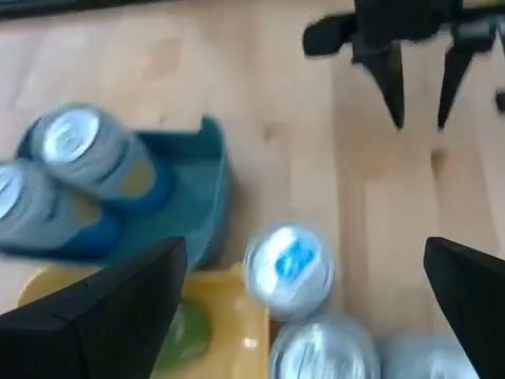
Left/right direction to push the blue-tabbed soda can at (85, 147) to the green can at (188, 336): right.
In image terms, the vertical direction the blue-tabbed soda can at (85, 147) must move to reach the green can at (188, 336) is down.
